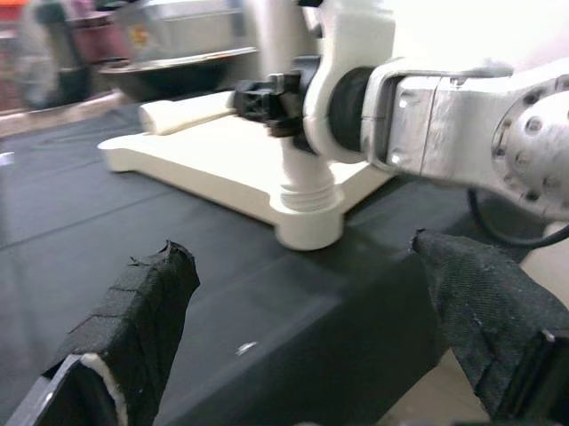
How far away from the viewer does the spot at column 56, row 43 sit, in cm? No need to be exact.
102 cm
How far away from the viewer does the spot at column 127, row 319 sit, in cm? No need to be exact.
7 cm
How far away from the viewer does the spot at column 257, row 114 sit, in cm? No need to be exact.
24 cm
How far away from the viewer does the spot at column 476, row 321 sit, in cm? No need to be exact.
8 cm
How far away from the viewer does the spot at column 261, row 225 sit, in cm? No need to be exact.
33 cm
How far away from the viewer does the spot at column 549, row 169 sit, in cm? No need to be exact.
13 cm
